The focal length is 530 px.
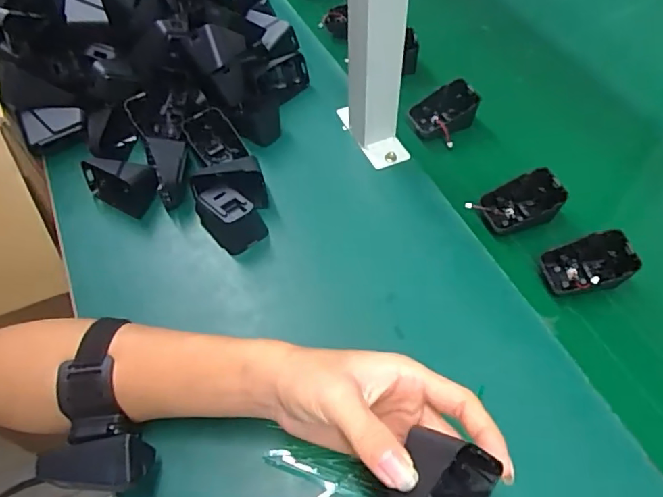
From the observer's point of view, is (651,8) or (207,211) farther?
(651,8)

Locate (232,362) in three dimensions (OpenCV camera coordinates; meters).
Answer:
(-0.065, 0.075, 0.347)

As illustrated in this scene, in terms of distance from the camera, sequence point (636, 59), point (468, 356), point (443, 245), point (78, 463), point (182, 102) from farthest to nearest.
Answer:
1. point (636, 59)
2. point (182, 102)
3. point (443, 245)
4. point (468, 356)
5. point (78, 463)

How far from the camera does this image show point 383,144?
21.66 inches

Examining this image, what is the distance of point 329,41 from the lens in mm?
668

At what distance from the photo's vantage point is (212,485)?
0.371 m

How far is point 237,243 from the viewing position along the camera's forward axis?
48.8 cm

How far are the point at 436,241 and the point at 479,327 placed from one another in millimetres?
92

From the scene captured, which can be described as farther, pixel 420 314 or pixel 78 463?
pixel 420 314

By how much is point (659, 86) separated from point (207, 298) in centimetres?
63.2

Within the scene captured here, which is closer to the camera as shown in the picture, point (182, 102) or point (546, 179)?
point (546, 179)

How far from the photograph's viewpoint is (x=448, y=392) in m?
0.311

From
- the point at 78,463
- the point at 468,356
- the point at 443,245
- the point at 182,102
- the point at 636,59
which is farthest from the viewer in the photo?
the point at 636,59

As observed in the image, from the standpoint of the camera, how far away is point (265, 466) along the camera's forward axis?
14.89 inches

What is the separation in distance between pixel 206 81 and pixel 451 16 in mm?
364

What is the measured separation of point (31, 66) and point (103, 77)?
3.22 inches

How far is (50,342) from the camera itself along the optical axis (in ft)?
1.230

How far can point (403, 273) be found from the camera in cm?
46.8

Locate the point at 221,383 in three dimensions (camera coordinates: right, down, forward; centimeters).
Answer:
(-7.2, 8.9, 34.6)

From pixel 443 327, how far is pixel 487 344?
1.48 inches

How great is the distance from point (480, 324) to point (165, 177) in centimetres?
31.5

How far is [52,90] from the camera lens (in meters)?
0.518

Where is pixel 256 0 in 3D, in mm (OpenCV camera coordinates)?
(-93, -307, 652)
